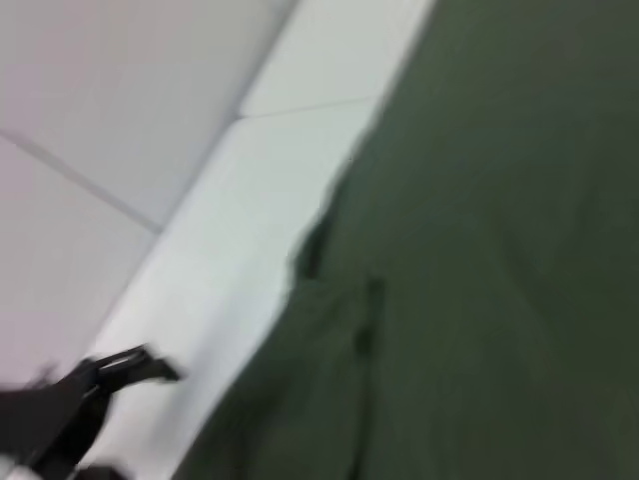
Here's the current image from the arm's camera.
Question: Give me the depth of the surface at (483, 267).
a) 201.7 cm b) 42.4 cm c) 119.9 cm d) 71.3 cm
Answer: b)

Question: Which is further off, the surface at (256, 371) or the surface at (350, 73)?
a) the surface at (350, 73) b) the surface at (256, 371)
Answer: a)

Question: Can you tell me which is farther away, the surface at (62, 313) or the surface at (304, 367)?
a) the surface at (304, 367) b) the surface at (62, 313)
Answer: b)

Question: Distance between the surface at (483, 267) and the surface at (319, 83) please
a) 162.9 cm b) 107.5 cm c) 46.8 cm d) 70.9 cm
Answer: c)

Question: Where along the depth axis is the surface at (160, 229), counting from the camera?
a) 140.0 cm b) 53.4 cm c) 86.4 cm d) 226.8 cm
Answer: c)

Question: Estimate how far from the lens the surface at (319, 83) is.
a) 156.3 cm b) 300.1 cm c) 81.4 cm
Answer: c)

